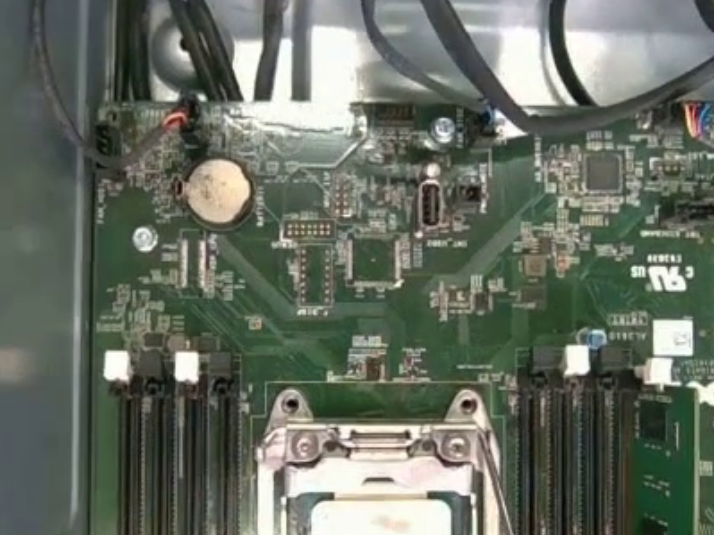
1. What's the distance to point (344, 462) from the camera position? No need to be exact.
Looks like 21 cm.
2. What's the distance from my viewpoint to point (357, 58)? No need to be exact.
Somewhere near 25 cm.
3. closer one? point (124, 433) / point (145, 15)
That would be point (124, 433).
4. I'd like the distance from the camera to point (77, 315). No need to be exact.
I'd say 22 cm.
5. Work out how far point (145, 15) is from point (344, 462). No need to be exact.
roughly 16 cm
